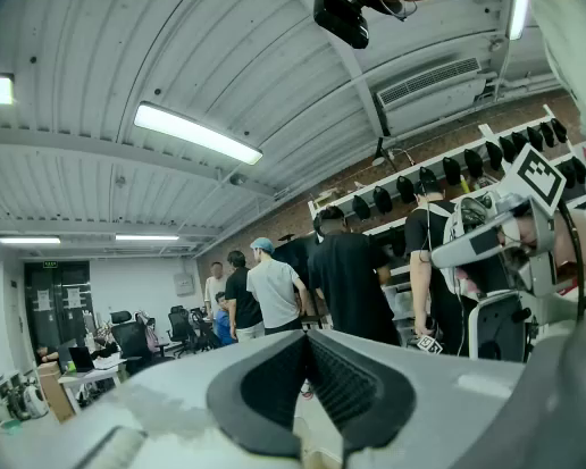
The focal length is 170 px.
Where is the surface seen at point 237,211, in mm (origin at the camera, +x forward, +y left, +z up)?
(3484, 1149, 478)

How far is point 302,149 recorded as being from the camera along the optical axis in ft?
7.18

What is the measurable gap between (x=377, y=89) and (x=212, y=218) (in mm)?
3534

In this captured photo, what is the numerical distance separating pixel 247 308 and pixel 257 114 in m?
1.97

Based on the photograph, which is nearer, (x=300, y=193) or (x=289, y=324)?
(x=289, y=324)

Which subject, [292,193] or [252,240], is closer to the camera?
[292,193]

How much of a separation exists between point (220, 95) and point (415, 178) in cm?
188.9

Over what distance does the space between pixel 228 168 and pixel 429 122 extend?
267.2 cm

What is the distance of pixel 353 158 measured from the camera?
207.8 cm

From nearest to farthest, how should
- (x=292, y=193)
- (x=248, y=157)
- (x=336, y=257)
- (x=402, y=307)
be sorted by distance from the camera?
(x=336, y=257) < (x=402, y=307) < (x=248, y=157) < (x=292, y=193)

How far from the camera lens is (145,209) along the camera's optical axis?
238.9 centimetres

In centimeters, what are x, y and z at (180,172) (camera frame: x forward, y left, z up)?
(170.7, 128.6, 72.0)

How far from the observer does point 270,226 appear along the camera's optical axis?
120.01 inches

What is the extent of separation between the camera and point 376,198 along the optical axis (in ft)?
4.57

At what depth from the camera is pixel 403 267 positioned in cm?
129.8

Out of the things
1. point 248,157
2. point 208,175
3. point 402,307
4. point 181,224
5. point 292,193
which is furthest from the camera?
point 181,224

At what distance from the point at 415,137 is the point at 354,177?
3.130 feet

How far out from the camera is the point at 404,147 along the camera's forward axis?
1.82 m

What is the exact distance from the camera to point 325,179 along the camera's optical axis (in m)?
2.48

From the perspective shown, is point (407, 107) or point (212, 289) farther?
point (212, 289)

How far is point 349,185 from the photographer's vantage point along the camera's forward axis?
7.430 ft

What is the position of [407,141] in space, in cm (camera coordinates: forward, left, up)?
(179.6, -144.3, 120.5)

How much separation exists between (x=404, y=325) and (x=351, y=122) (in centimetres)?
230.7
